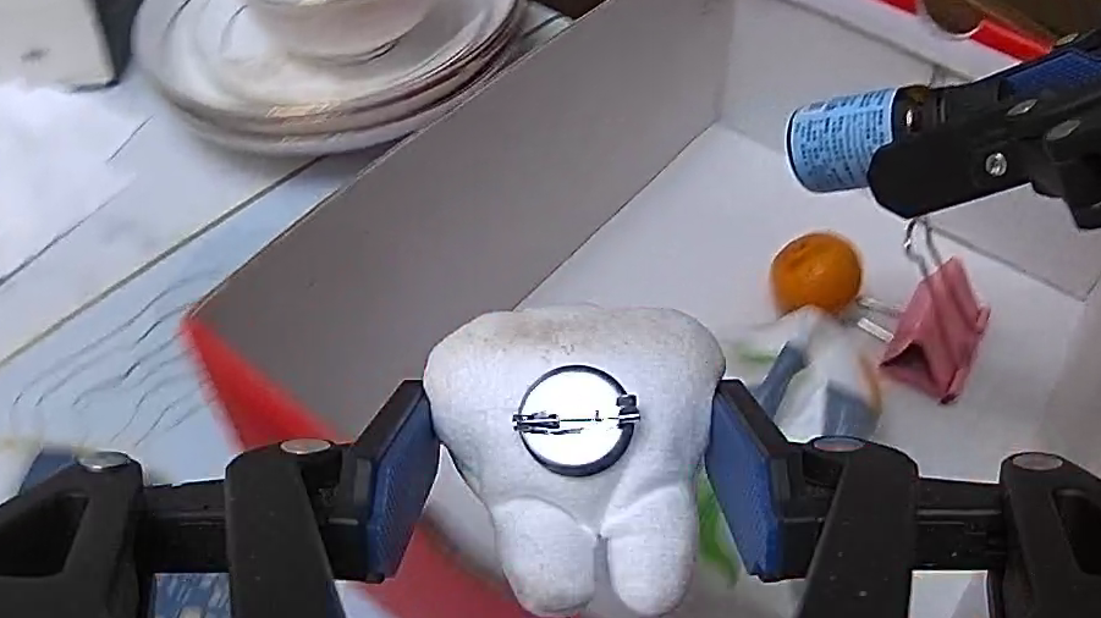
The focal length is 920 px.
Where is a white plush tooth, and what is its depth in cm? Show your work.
Location: (574, 365)
Edges: (455, 461), (700, 461)
Size in pixels = 700 - 455 = 245 px
Real size ≈ 3.6 cm
Depth = focal length * real size / size in pixels = 920 * 3.6 / 245 = 13.5 cm
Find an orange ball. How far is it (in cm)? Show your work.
Location: (815, 270)
Edges: (769, 273), (863, 273)
Size in pixels = 863 - 769 = 94 px
Real size ≈ 3.7 cm
Depth = focal length * real size / size in pixels = 920 * 3.7 / 94 = 36.2 cm
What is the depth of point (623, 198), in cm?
40.0
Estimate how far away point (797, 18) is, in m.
0.388
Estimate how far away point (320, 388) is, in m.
0.267
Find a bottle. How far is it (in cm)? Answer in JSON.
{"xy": [843, 139], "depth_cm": 22.0}
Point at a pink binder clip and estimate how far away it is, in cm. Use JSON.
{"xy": [937, 335], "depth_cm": 32.8}
